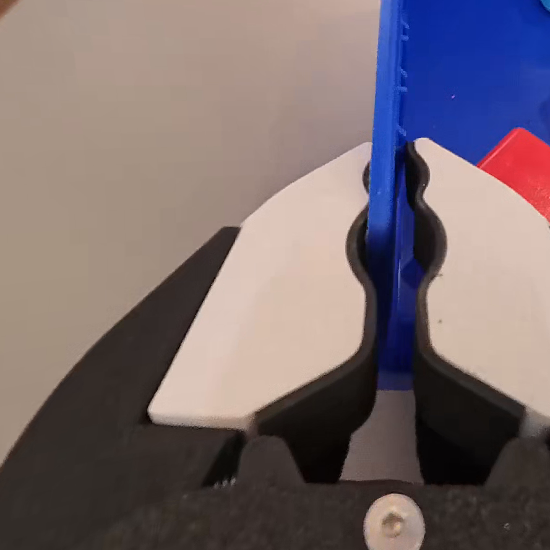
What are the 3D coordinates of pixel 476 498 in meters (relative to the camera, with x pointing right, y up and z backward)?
(0.021, -0.023, -0.053)

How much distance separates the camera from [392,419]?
0.647 ft

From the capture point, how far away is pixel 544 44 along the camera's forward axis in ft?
0.761

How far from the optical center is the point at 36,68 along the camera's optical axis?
1.069 feet

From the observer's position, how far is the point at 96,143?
0.289 meters

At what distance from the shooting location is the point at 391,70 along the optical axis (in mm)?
116

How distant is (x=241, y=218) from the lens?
9.90 inches

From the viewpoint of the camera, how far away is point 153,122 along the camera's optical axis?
0.291 m

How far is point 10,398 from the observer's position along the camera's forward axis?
229 mm

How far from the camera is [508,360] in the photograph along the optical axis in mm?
67
